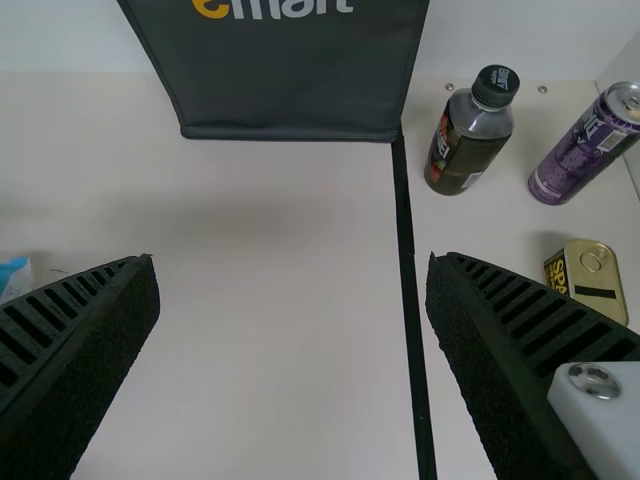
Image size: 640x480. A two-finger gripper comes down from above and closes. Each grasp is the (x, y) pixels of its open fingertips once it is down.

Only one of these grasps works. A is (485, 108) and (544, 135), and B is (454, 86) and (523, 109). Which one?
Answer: B

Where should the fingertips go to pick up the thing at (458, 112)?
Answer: [[444, 94], [528, 119]]

